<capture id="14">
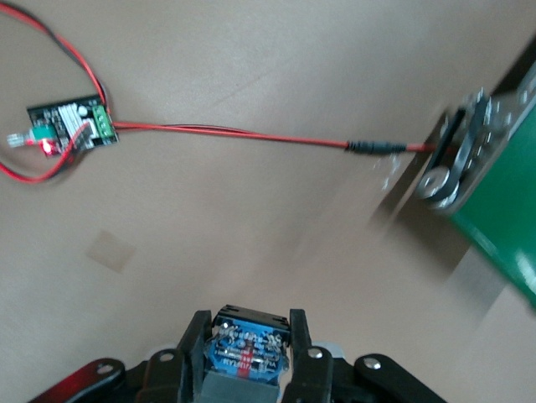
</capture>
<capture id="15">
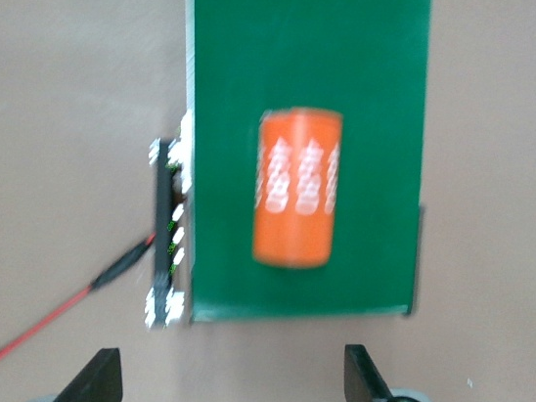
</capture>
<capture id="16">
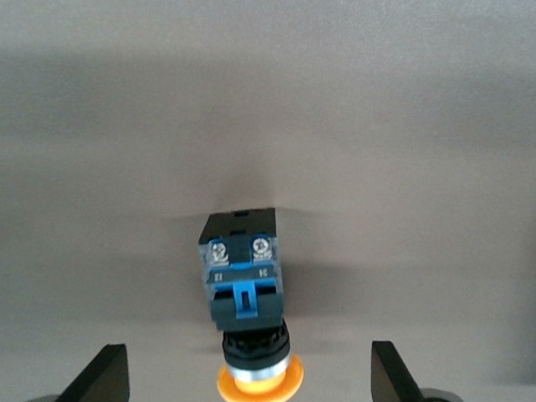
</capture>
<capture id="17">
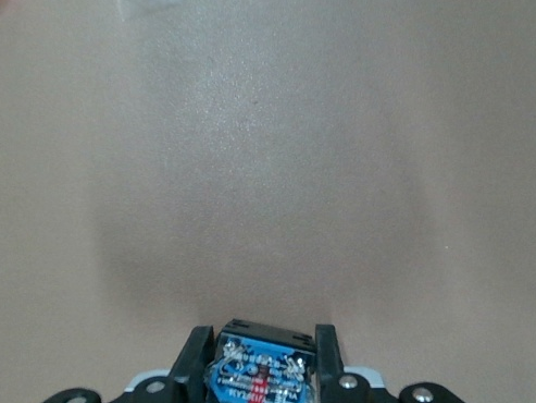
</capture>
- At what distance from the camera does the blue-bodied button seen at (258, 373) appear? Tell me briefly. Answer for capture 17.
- Looks like 0.141 meters.
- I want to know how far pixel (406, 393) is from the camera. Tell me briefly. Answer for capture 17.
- Somewhere near 0.109 meters.
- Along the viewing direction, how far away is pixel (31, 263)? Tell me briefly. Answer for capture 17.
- 0.180 meters, roughly.
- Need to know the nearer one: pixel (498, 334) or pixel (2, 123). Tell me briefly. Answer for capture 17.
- Pixel (498, 334) is closest.
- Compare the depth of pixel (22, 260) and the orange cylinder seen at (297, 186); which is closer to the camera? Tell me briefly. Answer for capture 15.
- The nearer one is the orange cylinder seen at (297, 186).
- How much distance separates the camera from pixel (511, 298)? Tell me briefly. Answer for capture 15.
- Maybe 0.347 meters.
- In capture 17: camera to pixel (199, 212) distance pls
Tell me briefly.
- 0.177 meters, roughly.
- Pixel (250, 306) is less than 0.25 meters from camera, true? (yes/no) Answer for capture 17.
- Yes
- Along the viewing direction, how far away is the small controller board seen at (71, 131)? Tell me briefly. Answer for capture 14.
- It's 0.225 meters away.
